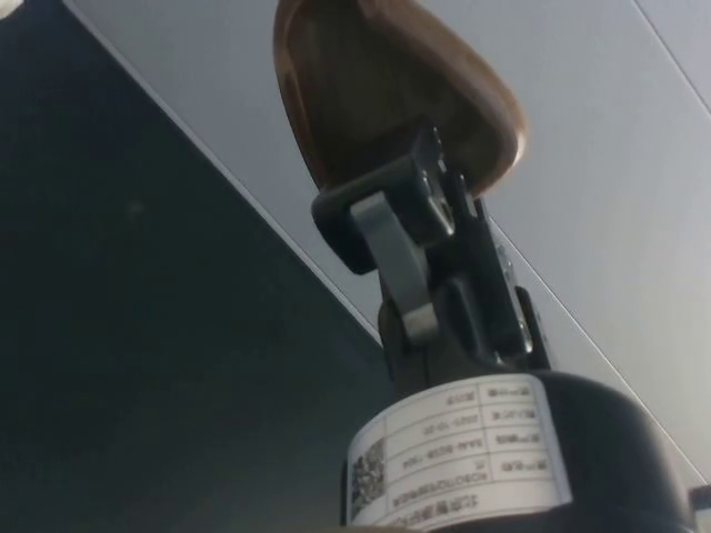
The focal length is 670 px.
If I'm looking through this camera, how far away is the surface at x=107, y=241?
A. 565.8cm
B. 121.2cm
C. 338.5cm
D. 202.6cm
B
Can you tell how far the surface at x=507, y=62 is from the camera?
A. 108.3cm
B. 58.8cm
A
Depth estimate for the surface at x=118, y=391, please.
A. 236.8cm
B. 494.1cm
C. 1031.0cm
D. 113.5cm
D
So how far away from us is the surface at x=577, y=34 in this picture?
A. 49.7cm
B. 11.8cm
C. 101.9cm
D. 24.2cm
C
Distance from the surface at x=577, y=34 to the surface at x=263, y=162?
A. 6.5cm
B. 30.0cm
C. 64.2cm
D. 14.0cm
C
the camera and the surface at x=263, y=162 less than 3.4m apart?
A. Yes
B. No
A
